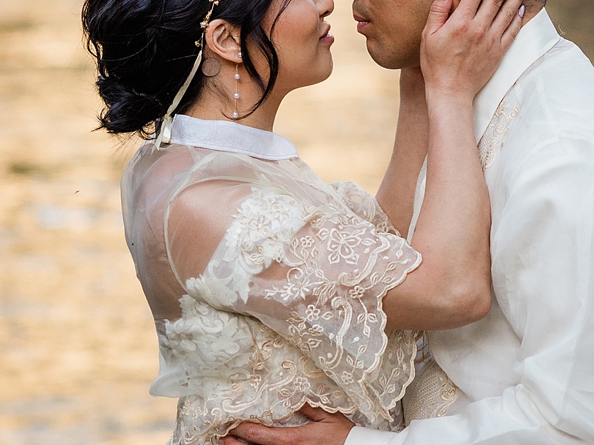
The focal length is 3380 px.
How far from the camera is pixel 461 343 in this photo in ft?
21.0

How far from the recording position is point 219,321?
6.46 metres

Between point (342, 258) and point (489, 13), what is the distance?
0.55 m

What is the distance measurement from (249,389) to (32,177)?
15.8 m

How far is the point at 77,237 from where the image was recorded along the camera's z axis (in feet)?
67.3

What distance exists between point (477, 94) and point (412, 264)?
1.61 ft

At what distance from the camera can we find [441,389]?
6566mm

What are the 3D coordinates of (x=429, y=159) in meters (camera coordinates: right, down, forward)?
(0.25, -0.12, 6.27)

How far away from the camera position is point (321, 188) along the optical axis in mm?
6771

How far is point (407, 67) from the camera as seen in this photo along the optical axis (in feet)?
23.0

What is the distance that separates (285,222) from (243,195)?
0.14 meters

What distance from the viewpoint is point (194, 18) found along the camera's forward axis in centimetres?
664

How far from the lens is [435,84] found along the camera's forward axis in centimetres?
634

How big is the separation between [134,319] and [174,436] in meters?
11.4

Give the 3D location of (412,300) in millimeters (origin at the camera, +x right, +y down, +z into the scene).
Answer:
(209, 142, 6119)

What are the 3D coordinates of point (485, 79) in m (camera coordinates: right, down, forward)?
(0.36, -0.27, 6.43)

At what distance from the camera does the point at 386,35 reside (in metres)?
6.69

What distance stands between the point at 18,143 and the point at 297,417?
17056mm
